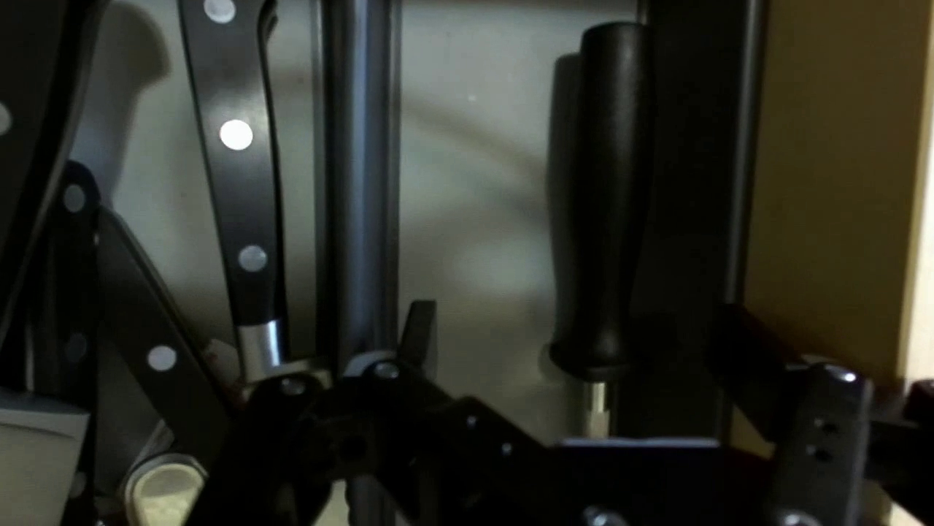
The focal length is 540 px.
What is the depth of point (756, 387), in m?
0.135
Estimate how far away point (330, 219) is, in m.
0.170
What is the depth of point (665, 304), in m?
0.182
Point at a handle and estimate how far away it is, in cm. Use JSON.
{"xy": [611, 180], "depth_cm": 17.0}
